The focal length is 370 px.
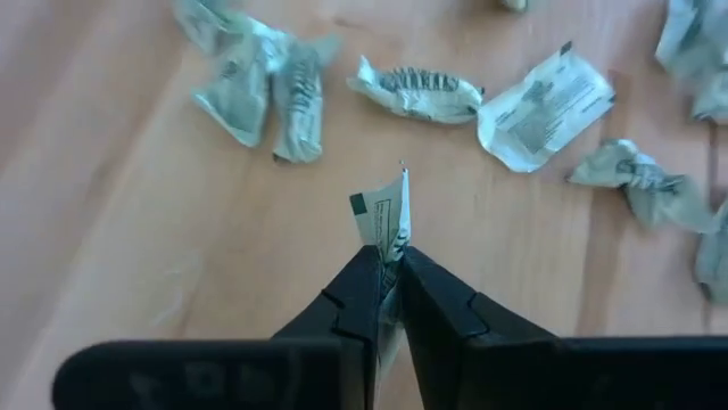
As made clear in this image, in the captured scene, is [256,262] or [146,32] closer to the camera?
[256,262]

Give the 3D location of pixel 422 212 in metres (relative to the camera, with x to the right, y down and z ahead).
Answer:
(0.023, 0.004, 0.140)

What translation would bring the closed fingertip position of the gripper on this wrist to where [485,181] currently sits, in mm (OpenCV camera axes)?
(37, -26, 34)

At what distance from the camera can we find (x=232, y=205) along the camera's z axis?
0.14 m

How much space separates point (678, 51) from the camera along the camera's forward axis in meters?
0.15

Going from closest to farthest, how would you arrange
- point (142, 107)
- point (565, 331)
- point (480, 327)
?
1. point (480, 327)
2. point (565, 331)
3. point (142, 107)

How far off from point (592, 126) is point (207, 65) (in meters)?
0.16

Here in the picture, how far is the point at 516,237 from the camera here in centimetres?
13.8

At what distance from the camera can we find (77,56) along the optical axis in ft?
0.51

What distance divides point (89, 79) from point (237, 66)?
2.51 inches

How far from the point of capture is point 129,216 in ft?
0.45

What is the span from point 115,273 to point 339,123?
99 millimetres

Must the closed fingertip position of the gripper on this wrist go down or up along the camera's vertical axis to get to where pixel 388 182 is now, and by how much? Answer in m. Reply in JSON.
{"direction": "up", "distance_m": 0.026}

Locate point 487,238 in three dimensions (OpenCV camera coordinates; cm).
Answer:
(4.6, 1.3, 13.7)

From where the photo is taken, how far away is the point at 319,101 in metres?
0.14

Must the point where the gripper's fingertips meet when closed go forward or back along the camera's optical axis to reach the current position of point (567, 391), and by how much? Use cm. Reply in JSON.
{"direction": "back", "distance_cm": 7.1}

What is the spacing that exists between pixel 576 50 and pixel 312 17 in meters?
0.12

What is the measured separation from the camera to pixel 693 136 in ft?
0.49

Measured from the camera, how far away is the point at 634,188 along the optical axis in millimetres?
139

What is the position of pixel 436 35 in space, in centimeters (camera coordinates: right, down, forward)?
(3.3, -7.3, 16.3)

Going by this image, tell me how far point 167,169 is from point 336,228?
69 millimetres

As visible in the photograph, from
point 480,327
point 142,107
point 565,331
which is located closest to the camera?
point 480,327

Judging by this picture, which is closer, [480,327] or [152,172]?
[480,327]

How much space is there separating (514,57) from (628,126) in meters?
0.05

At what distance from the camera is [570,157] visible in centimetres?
14.7

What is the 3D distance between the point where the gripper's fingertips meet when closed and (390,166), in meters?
0.05

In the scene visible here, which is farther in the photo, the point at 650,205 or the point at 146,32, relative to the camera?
the point at 146,32
